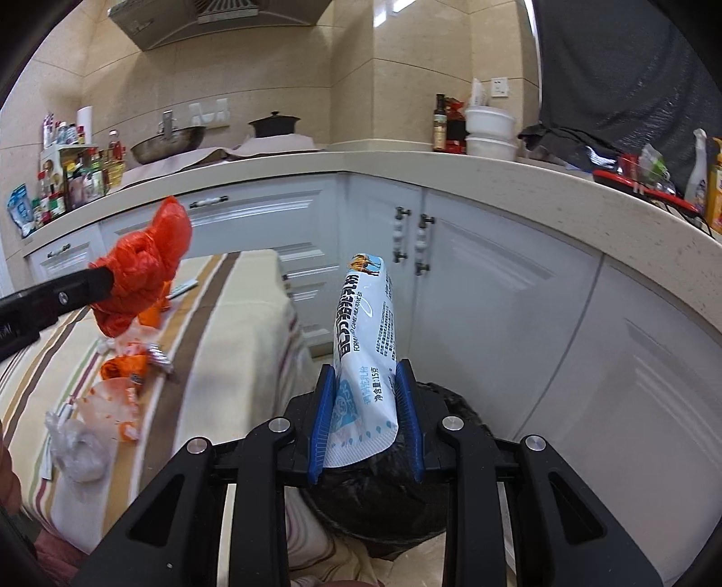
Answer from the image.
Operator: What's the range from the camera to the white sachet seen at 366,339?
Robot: Approx. 124 mm
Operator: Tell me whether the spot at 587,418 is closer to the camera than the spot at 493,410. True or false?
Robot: True
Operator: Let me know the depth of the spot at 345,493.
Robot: Approx. 378 mm
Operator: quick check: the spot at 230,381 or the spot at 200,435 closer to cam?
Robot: The spot at 200,435
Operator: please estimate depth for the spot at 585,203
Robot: Approx. 183 mm
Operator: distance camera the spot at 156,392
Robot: Approx. 190 mm
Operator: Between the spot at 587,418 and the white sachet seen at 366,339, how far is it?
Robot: Approx. 316 mm
